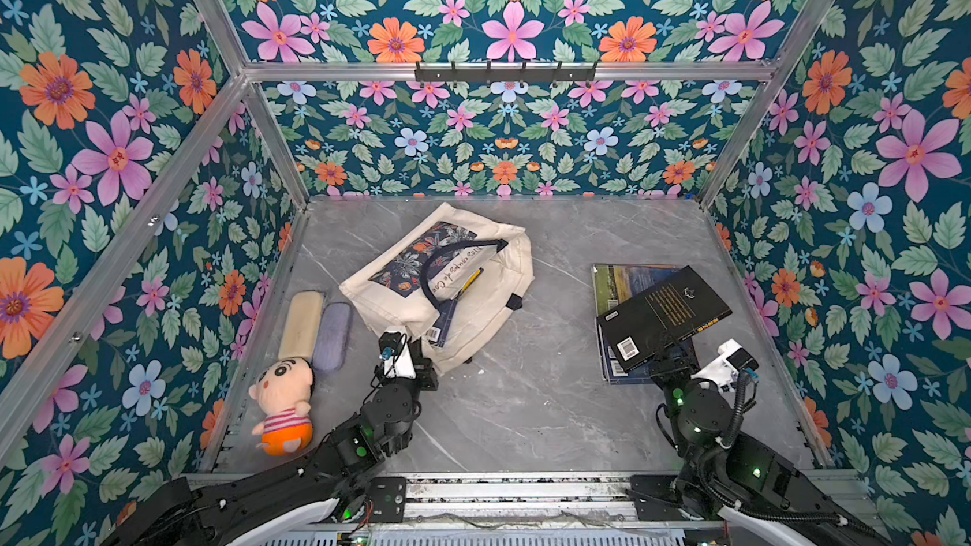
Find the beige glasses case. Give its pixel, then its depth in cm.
(299, 335), 91.3 cm
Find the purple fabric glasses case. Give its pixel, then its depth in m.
(335, 321), 0.947 m
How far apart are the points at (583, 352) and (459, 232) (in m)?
0.386
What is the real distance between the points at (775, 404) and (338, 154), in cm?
117.5
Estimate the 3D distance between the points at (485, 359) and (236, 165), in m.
0.713
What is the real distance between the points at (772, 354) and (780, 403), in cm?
14.8
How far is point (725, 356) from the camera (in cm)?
65.1
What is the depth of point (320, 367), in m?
0.886
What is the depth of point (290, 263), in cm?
110.8
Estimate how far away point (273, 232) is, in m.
1.126
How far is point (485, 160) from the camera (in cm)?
116.3
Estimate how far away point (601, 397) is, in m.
0.873
